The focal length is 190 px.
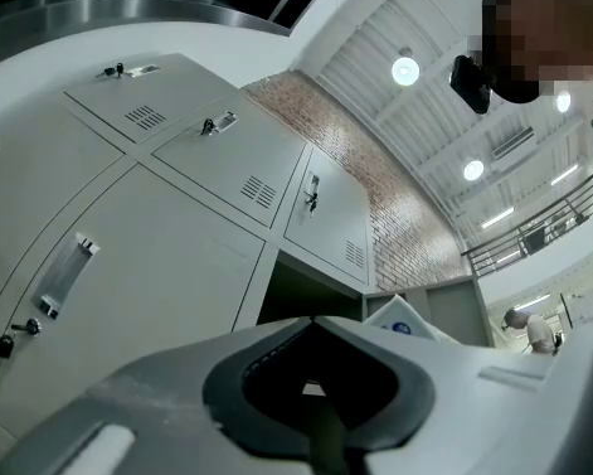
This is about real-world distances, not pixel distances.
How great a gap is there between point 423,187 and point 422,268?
3.286 metres

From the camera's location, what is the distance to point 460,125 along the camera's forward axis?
2917 mm

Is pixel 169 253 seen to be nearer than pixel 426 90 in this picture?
Yes

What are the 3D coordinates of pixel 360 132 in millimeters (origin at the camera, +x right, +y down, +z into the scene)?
(1049, -1694, 2719)

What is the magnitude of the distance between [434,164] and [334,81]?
303.2 centimetres

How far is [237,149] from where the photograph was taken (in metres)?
0.396

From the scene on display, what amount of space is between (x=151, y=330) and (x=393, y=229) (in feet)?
6.170

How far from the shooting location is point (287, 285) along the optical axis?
0.427 meters

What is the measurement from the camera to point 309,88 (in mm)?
2343

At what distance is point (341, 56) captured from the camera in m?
2.642

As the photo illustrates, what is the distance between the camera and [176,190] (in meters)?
0.273

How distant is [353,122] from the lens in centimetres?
275.2

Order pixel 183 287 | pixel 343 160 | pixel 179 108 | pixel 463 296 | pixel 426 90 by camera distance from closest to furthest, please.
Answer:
pixel 183 287 < pixel 463 296 < pixel 179 108 < pixel 343 160 < pixel 426 90

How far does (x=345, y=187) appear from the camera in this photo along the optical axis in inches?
24.48

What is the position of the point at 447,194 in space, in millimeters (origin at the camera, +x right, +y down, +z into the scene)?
(4095, -1082, 4229)

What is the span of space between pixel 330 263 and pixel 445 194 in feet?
18.404

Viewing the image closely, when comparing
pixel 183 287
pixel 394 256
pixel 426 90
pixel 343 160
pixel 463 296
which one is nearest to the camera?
pixel 183 287

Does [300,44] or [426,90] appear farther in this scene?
[426,90]

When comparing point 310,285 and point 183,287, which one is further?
point 310,285

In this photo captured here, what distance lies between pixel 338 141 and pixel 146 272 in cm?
211.3

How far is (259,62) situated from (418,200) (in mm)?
3173

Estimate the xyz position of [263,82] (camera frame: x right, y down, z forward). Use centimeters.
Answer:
(-35.2, -159.3, 158.3)

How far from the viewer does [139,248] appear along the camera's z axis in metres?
0.210
